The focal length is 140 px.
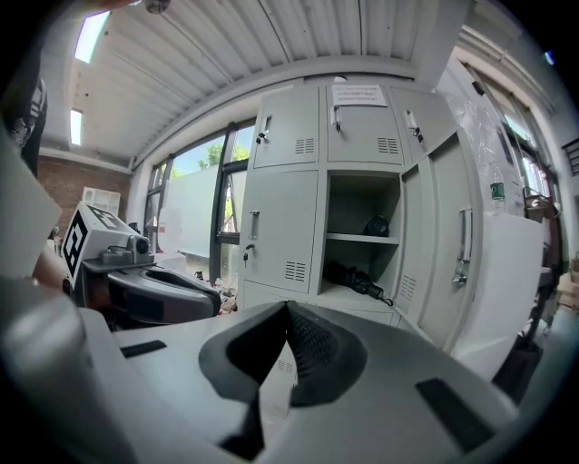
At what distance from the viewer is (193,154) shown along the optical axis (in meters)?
1.770

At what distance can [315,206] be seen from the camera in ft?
1.424

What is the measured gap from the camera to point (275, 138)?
490 millimetres

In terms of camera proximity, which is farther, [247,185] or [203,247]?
[203,247]

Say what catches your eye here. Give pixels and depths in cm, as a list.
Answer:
- umbrella (356,280): 46.3 cm

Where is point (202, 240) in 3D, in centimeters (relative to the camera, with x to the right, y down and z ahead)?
(-110.8, 10.4, 158.4)

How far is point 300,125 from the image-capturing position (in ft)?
1.502

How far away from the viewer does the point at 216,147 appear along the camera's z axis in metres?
1.599

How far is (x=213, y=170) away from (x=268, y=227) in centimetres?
163.8

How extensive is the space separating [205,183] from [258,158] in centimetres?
152.8

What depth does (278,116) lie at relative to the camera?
491 millimetres

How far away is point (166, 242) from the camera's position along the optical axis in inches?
41.77

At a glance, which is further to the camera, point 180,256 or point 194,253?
point 194,253

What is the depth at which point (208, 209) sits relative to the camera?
61.82 inches

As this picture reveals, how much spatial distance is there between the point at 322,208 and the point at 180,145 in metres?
2.790

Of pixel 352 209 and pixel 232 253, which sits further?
pixel 232 253

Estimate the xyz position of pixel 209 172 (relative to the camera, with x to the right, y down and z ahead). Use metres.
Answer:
(-1.076, -0.793, 1.606)

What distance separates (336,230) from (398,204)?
0.409 metres
